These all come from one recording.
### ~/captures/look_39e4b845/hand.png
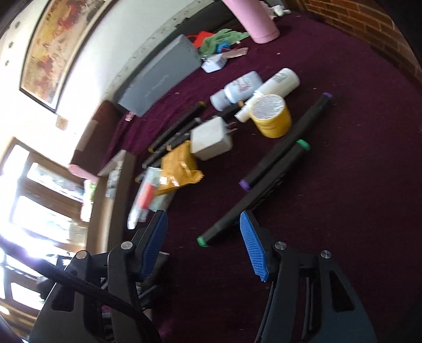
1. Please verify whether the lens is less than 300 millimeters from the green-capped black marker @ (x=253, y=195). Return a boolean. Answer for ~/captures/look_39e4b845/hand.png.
True
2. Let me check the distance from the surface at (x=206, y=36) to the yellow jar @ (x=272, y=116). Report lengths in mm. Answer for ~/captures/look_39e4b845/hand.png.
1122 millimeters.
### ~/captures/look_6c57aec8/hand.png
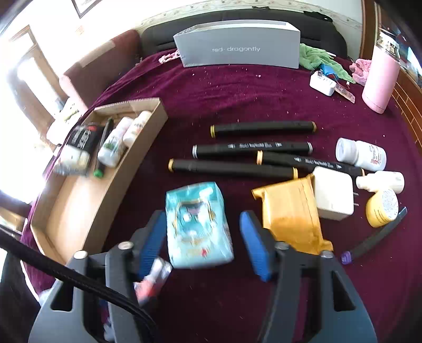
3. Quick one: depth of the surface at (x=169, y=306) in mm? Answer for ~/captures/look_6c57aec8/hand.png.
116 millimeters.
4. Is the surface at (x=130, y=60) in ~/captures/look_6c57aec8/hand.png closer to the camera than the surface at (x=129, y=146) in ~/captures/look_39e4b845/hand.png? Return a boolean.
False
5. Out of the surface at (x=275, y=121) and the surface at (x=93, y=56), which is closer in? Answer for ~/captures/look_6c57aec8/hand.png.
The surface at (x=275, y=121).
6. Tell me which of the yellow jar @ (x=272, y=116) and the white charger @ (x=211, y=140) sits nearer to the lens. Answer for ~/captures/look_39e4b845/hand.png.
The yellow jar.
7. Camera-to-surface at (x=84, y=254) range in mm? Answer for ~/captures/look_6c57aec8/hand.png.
60 millimeters.
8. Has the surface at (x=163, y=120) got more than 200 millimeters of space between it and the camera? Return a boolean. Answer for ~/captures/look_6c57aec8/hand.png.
True
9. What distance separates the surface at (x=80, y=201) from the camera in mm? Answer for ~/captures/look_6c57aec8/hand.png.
203 millimeters.
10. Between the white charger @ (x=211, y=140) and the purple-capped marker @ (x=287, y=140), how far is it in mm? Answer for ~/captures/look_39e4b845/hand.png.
91 millimeters.
